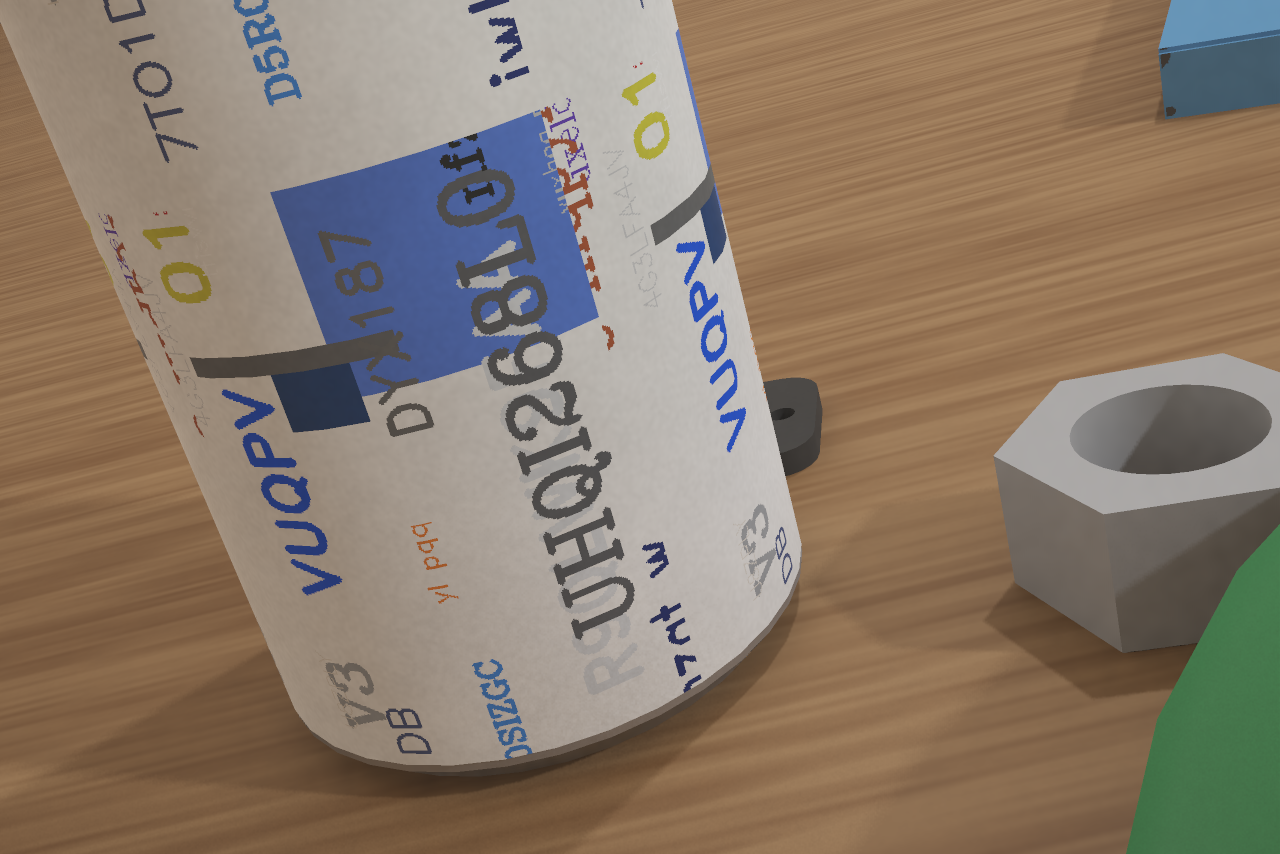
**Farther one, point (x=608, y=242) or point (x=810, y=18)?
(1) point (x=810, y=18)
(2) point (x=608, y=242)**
(1)

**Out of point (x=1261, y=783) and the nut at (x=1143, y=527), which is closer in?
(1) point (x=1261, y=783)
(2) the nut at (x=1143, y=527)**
(1)

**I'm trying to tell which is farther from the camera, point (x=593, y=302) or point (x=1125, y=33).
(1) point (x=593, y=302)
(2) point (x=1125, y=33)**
(2)

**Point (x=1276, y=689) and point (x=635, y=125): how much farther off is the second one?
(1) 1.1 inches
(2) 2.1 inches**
(1)

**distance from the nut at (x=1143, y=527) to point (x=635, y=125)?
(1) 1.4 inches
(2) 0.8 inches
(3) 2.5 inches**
(3)

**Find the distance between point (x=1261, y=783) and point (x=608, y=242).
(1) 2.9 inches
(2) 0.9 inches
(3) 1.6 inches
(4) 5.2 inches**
(1)

